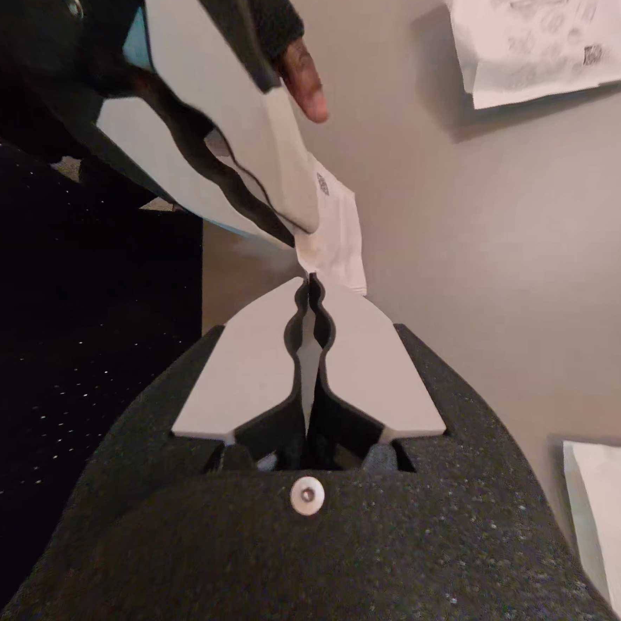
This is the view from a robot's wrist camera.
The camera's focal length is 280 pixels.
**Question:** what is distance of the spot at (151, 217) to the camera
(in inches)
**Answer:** approximately 10.2 inches

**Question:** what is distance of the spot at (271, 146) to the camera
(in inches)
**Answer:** approximately 4.0 inches

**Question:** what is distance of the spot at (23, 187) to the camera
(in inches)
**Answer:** approximately 7.3 inches

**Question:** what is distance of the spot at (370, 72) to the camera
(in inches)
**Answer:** approximately 9.4 inches

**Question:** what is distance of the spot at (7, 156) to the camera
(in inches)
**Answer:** approximately 7.4 inches

